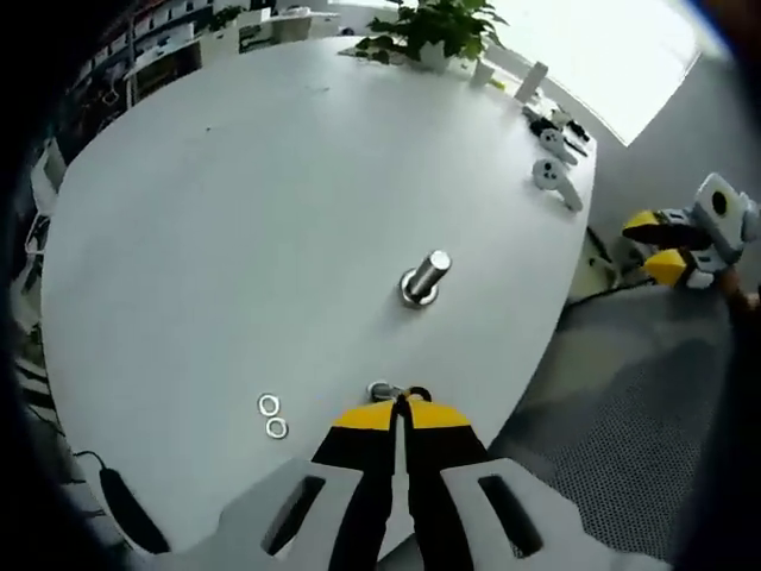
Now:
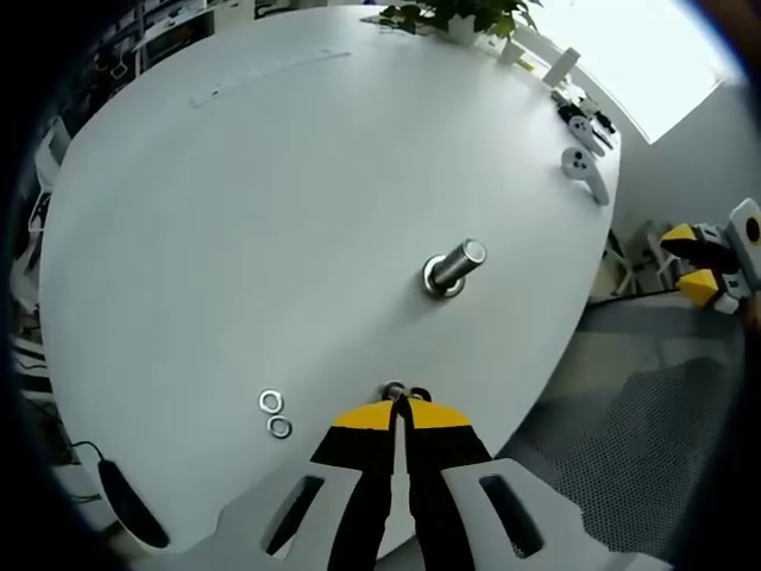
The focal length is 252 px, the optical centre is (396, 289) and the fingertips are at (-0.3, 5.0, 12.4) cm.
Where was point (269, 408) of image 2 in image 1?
[267, 411]
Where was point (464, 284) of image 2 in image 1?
[438, 293]
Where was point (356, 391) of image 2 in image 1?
[347, 393]
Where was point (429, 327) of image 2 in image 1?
[411, 334]
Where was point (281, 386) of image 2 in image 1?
[277, 390]
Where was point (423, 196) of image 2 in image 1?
[400, 218]
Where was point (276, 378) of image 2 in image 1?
[273, 384]
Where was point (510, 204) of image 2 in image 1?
[482, 218]
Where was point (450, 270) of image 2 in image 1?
[422, 280]
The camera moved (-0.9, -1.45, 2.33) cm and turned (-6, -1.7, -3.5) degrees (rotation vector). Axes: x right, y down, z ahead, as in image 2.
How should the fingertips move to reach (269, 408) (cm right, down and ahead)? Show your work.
Same point in image 1: (267, 411)
Lens distortion: large, but it has little effect on this depth
Corrected for the turn = (267, 411) rotated by (6, 1.7, 3.5) degrees = (275, 371)
Parallax in y = 371 − 408 = -37 px
Pixels from centre = 371 − 289 = 82 px
Depth = (focal length × move down − pixels from centre × move ahead) ÷ parallax = (252 × (-1.45) − 82 × 2.33) ÷ (-37) = (-365.4 − 191.06) ÷ (-37) = -556.46 ÷ (-37) = 15.0 cm
Right of the camera ≈ -9.1 cm
Down from the camera ≈ 8.5 cm
Offset = (right, down, depth) − fingertips = (-9.1, 8.5, 15.0) − (-0.3, 5.0, 12.4) = (-8.8, 3.5, 2.6) cm
Between the fingers? no
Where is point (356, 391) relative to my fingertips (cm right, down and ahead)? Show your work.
Same point in image 1: (347, 393)
Lens distortion: small
Corrected for the turn = (347, 393) rotated by (6, 1.7, 3.5) degrees = (351, 360)
Parallax in y = 360 − 391 = -31 px
Pixels from centre = 360 − 289 = 71 px
Depth = (focal length × move down − pixels from centre × move ahead) ÷ parallax = (252 × (-1.45) − 71 × 2.33) ÷ (-31) = (-365.4 − 165.43) ÷ (-31) = -530.83 ÷ (-31) = 17.1 cm
Right of the camera ≈ -2.9 cm
Down from the camera ≈ 7.4 cm
Offset = (right, down, depth) − fingertips = (-2.9, 7.4, 17.1) − (-0.3, 5.0, 12.4) = (-2.6, 2.4, 4.7) cm
Between the fingers? no
